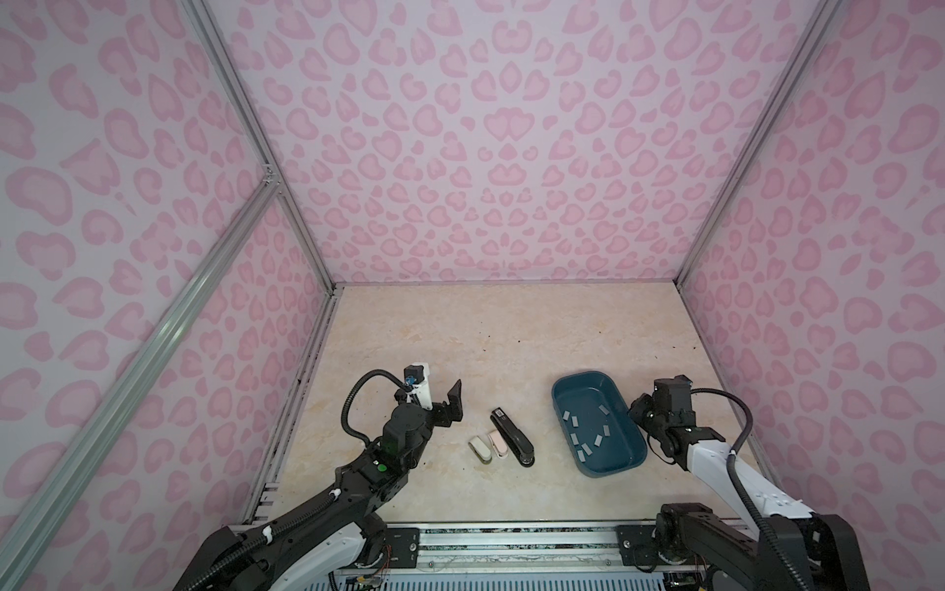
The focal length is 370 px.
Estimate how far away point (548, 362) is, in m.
1.040
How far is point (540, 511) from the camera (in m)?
0.800
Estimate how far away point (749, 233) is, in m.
0.962
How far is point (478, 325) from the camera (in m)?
1.126
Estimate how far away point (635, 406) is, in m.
0.824
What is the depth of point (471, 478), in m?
0.839
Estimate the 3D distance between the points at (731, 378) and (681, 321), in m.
0.207
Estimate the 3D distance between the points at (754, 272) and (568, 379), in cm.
55.9
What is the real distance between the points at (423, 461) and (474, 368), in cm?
27.8
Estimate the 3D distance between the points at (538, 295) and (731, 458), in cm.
73.6
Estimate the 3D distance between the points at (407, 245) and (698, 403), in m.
0.936
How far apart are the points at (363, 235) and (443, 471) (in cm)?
71.6
